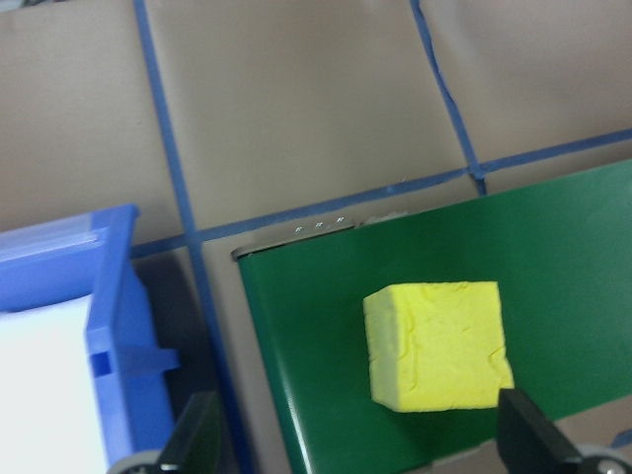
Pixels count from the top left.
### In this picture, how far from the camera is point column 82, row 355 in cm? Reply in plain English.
Along the camera's viewing axis, point column 82, row 355 is 30.1 centimeters out.

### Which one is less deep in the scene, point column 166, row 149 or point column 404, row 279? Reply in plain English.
Between point column 166, row 149 and point column 404, row 279, the one that comes first in depth is point column 404, row 279.

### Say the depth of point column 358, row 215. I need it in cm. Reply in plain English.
The camera is separated from point column 358, row 215 by 37.0 centimeters.

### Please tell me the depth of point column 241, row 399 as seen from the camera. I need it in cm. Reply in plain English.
The estimated depth of point column 241, row 399 from the camera is 33.0 centimeters.

